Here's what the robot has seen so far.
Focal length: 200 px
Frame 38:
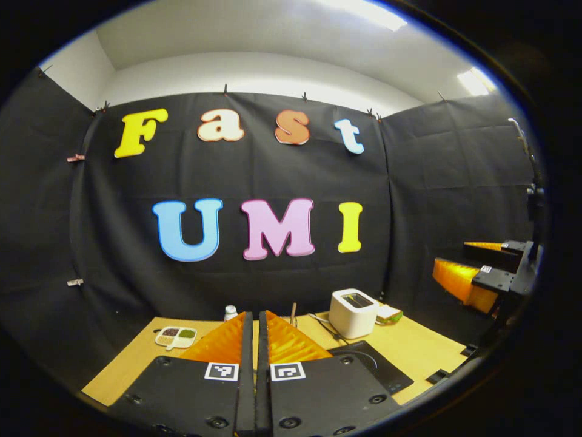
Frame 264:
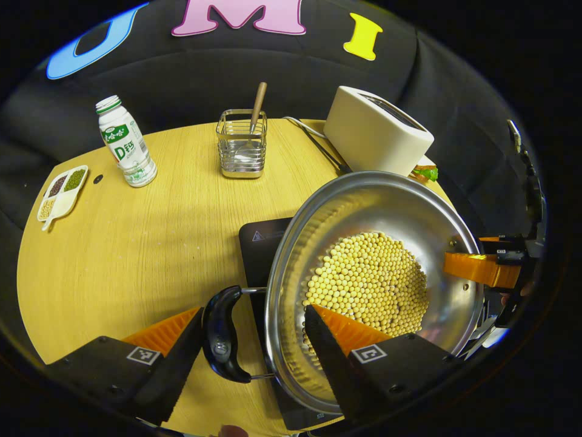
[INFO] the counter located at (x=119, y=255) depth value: 7.9 in.
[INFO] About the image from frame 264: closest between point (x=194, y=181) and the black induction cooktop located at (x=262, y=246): The black induction cooktop located at (x=262, y=246).
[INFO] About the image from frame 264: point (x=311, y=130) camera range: 18.0 in.
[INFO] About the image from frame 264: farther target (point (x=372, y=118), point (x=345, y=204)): Point (x=372, y=118).
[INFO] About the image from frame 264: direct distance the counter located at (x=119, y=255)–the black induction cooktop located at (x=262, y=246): 8.9 in.
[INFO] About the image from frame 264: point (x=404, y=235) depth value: 9.4 in.
